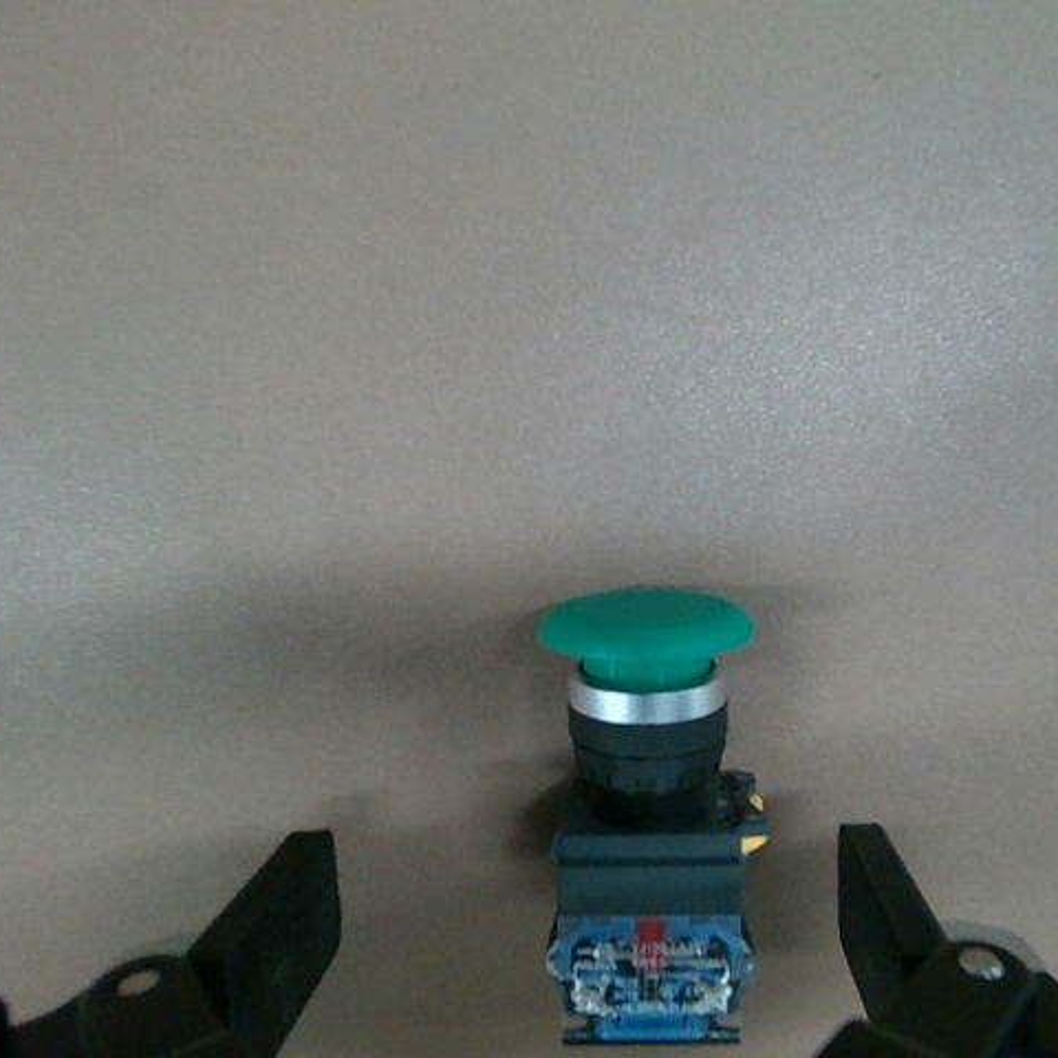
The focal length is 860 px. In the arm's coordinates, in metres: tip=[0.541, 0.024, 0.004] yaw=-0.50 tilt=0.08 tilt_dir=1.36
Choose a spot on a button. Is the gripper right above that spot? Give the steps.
Button: at (644, 816)
Where the gripper would land: (587, 843)
Offset right in the image: about 0.011 m
Offset up in the image: about 0.008 m
Image right, in the arm's axes = (cos(yaw), sin(yaw)) = (cos(-0.50), sin(-0.50)) = (0.878, -0.479)
Image up, in the arm's axes = (-sin(yaw), cos(yaw)) = (0.479, 0.878)
Move = offset right * image right + offset up * image up = 0.011 * (0.878, -0.479) + 0.008 * (0.479, 0.878) = (0.013, 0.002) m
Goal = tip + move = (0.541, 0.024) + (0.013, 0.002) = (0.554, 0.026) m
Length of the move = sqrt(0.013^2 + 0.002^2) = 0.013 m
Lined up (within 0.02 m)? 0.013 < 0.02, so yes
